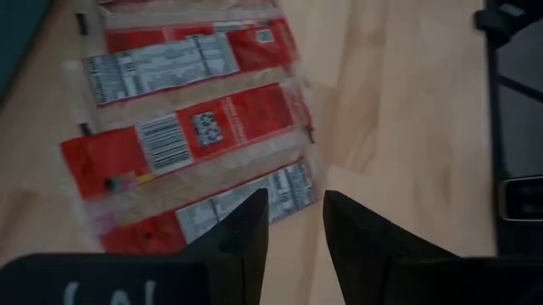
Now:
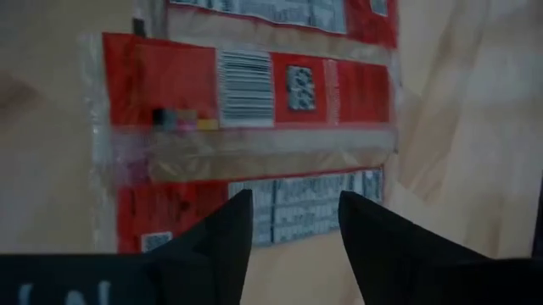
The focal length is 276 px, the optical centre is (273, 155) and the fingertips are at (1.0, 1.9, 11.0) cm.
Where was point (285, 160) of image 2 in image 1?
[213, 182]
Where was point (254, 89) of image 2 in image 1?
[170, 142]
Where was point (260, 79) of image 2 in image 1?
[173, 134]
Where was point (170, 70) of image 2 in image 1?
[108, 152]
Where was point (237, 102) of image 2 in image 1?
[161, 155]
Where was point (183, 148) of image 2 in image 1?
[134, 198]
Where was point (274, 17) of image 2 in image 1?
[176, 82]
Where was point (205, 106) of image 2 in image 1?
[139, 166]
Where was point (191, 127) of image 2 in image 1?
[134, 183]
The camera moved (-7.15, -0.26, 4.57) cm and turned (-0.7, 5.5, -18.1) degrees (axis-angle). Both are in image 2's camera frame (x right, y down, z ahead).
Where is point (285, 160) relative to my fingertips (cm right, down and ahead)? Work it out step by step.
In image 1: (213, 182)
Lens distortion: small
Corrected for the turn = (213, 182) rotated by (0.7, -5.5, 18.1) degrees = (180, 155)
Shift in x = 180 - 285 = -105 px
Pixels from centre = 180 - 273 = -93 px
Depth = (focal length × move right - pixels from centre × move ahead) / shift = (276 × (-7.15) - (-93) × 4.57) / (-105) = (-1973.4 - (-425.01)) / (-105) = -1548.39 / (-105) = 14.7 cm
Right of the camera = (x - centre x) × depth / focal length = (285 - 273) × 14.7 / 276 = 0.6 cm
Down from the camera = (y - centre y) × depth / focal length = (160 - 155) × 14.7 / 276 = 0.3 cm
From the fingertips = (right, down, depth) - fingertips = (0.6, 0.3, 14.7) - (1.0, 1.9, 11.0) = (-0.4, -1.6, 3.7) cm
Between the fingers? no
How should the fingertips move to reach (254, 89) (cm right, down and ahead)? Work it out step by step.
In image 1: (170, 142)
Lens distortion: small
Corrected for the turn = (170, 142) rotated by (0.7, -5.5, 18.1) degrees = (149, 101)
Shift in x = 149 - 254 = -105 px
Pixels from centre = 149 - 273 = -124 px
Depth = (focal length × move right - pixels from centre × move ahead) / shift = (276 × (-7.15) - (-124) × 4.57) / (-105) = (-1973.4 - (-566.68)) / (-105) = -1406.72 / (-105) = 13.4 cm
Right of the camera = (x - centre x) × depth / focal length = (254 - 273) × 13.4 / 276 = -0.9 cm
Down from the camera = (y - centre y) × depth / focal length = (89 - 155) × 13.4 / 276 = -3.2 cm
From the fingertips = (right, down, depth) - fingertips = (-0.9, -3.2, 13.4) - (1.0, 1.9, 11.0) = (-1.9, -5.1, 2.4) cm
Between the fingers? no
